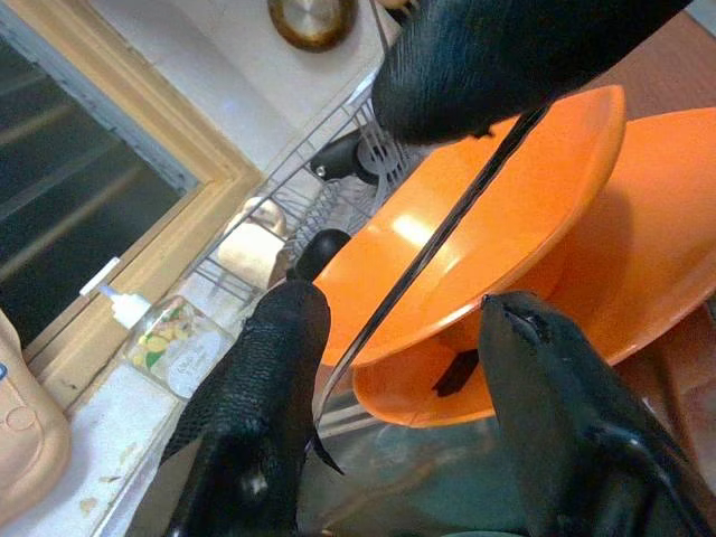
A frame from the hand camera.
Q: Does the surface at x=669, y=251 sit beyond the 100 millimetres mark from the camera?
A: Yes.
Q: How far is the surface at x=133, y=320 to the surface at x=234, y=206?
A: Somewhere around 332 millimetres.
Q: Work out how far the surface at x=148, y=159 is from the camera's viewpoint.
A: The camera is 710 millimetres from the surface at x=148, y=159.
Q: Measured from the camera, is the surface at x=58, y=67 farther than the surface at x=133, y=320?
A: Yes.
Q: Of the surface at x=576, y=387 and the surface at x=234, y=206, which has the smaller depth?
A: It's the surface at x=576, y=387.
Q: How far from the camera would you say the surface at x=587, y=386 is?
A: About 64 millimetres from the camera.
